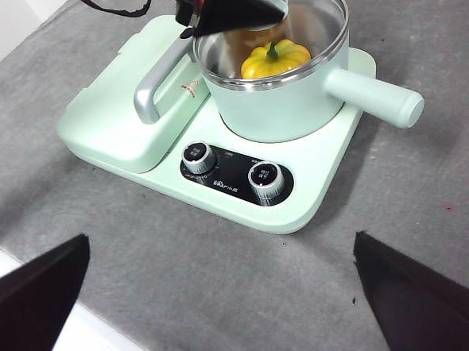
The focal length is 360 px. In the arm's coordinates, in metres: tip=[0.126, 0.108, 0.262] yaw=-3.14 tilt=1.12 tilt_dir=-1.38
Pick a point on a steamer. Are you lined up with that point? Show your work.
Steamer: pixel (278, 113)
Going straight down, the gripper lands: below the picture
Gap right in the picture ~ 0.009 m
Gap up in the picture ~ 0.205 m
Picture right, in the arm's axes = (cos(yaw), sin(yaw)) = (cos(-3.14), sin(-3.14)) = (-1.000, -0.002)
Picture up, in the arm's axes = (-sin(yaw), cos(yaw)) = (0.002, -1.000)
Move = gap right * picture right + gap up * picture up = 0.009 * (-1.000, -0.002) + 0.205 * (0.002, -1.000) = (-0.009, -0.205) m
Goal = tip + move = (0.126, 0.108) + (-0.009, -0.205) = (0.117, -0.097) m
Length of the move = sqrt((-0.009)**2 + (-0.205)**2) = 0.205 m
Lined up (within 0.02 m)? 0.205 >= 0.02, so no
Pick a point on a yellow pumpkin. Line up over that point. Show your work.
Yellow pumpkin: pixel (276, 59)
Going straight down, the gripper lands: below the picture
Gap right in the picture ~ 0.016 m
Gap up in the picture ~ 0.280 m
Picture right, in the arm's axes = (cos(yaw), sin(yaw)) = (cos(-3.14), sin(-3.14)) = (-1.000, -0.002)
Picture up, in the arm's axes = (-sin(yaw), cos(yaw)) = (0.002, -1.000)
Move = gap right * picture right + gap up * picture up = 0.016 * (-1.000, -0.002) + 0.280 * (0.002, -1.000) = (-0.015, -0.280) m
Goal = tip + move = (0.126, 0.108) + (-0.015, -0.280) = (0.111, -0.172) m
Length of the move = sqrt((-0.015)**2 + (-0.280)**2) = 0.280 m
Lined up already (within 0.02 m)? 0.280 >= 0.02, so no
